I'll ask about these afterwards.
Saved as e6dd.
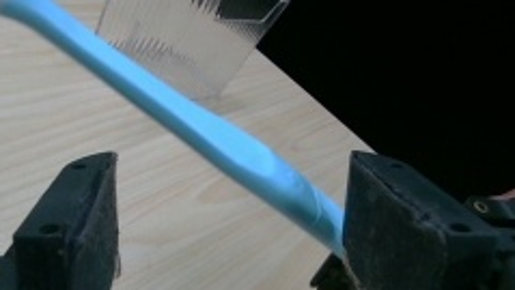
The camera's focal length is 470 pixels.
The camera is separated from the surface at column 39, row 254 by 6 cm.
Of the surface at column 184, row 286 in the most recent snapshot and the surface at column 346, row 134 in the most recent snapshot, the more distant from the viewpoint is the surface at column 346, row 134 in the most recent snapshot.
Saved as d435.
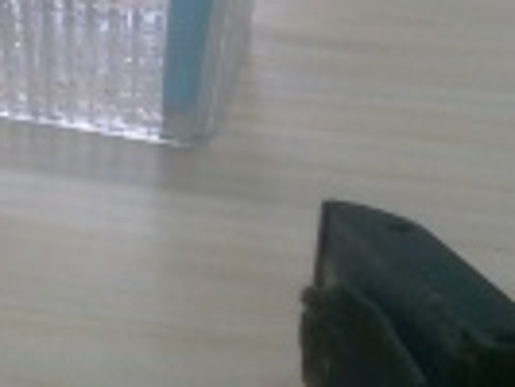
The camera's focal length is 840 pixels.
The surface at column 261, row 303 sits 19 cm from the camera.
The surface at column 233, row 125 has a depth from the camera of 25 cm.
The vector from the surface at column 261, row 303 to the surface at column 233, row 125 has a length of 7 cm.
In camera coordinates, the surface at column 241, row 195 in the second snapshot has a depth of 22 cm.
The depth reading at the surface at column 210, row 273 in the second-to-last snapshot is 27 cm.
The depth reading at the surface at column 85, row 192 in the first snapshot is 8 cm.
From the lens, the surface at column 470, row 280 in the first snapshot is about 7 cm away.
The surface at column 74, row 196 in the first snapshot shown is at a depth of 8 cm.
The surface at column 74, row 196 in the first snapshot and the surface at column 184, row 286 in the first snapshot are 19 cm apart.
